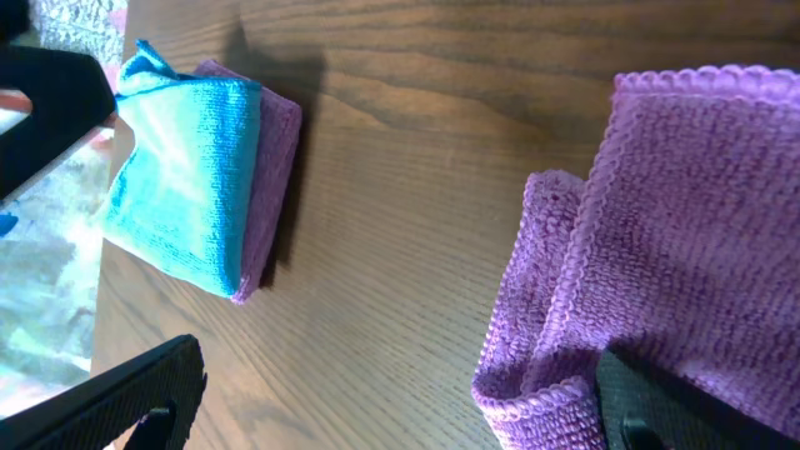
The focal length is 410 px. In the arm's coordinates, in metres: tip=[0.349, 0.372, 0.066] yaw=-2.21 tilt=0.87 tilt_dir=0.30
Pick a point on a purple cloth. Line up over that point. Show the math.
Purple cloth: at (654, 269)
Spot straight below the gripper: (538, 325)
Error right in the image: about 0.045 m
Error up in the image: about 0.025 m
Image right, in the arm's axes = (cos(yaw), sin(yaw)) = (cos(-2.21), sin(-2.21)) = (-0.597, -0.803)
Image up, in the arm's axes = (-sin(yaw), cos(yaw)) = (0.803, -0.597)
Move = error right * image right + error up * image up = 0.045 * (-0.597, -0.803) + 0.025 * (0.803, -0.597) = (-0.007, -0.051) m
Goal = tip + move = (0.349, 0.372) + (-0.007, -0.051) = (0.342, 0.321) m
Distance to move = sqrt((-0.007)^2 + (-0.051)^2) = 0.051 m
Already lined up (within 0.02 m)? 0.051 >= 0.02, so no
